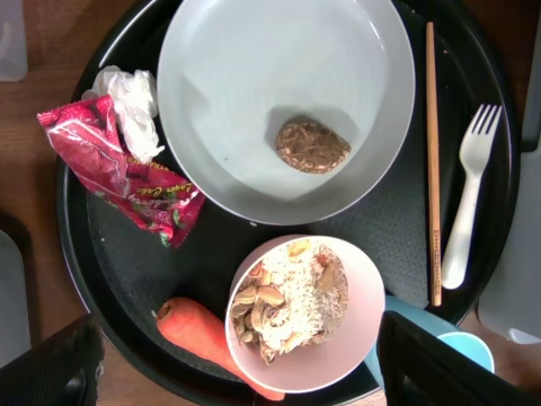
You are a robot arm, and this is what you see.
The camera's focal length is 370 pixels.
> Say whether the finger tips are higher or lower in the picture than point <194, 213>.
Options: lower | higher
lower
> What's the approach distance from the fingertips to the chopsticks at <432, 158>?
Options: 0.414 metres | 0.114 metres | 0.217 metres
0.217 metres
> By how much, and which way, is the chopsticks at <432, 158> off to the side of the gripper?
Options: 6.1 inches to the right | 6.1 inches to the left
6.1 inches to the right
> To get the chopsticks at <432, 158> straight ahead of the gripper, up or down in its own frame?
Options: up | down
down
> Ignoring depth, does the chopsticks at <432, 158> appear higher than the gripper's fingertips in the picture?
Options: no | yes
yes
